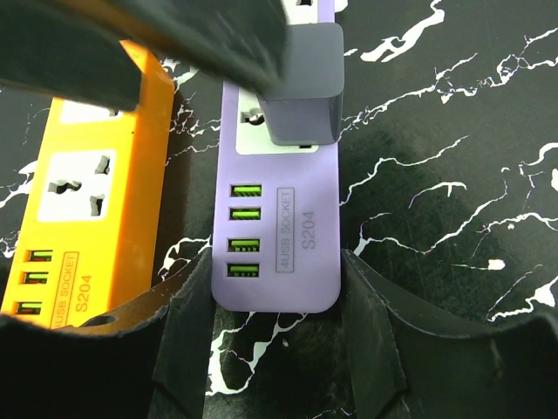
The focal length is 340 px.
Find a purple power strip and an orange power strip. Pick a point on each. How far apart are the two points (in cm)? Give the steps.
Purple power strip: pixel (297, 261), depth ≈ 12.5 cm
Orange power strip: pixel (84, 255), depth ≈ 14.2 cm
Difference across the image ≈ 8.9 cm
Depth difference = 14.2 - 12.5 = 1.7 cm
Distance = sqrt(difference across the image^2 + depth difference^2) = sqrt(8.9^2 + 1.7^2) = 9.1 cm
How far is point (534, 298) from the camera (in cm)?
13.8
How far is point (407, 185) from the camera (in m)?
0.160
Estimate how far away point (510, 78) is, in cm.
16.8
